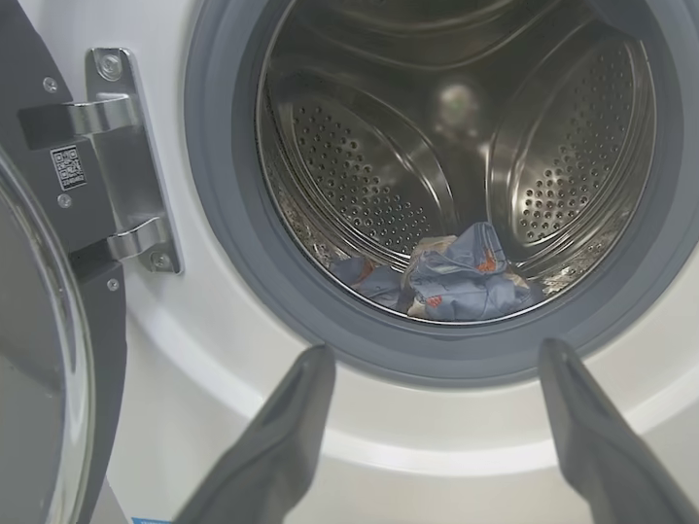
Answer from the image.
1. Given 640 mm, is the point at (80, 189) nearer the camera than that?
yes
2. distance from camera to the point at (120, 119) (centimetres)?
32.2 cm
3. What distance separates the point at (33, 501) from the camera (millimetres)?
220 mm
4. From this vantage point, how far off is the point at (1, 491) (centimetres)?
22.9 cm
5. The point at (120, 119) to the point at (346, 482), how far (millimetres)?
330 mm
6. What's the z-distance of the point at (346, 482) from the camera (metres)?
0.428 m
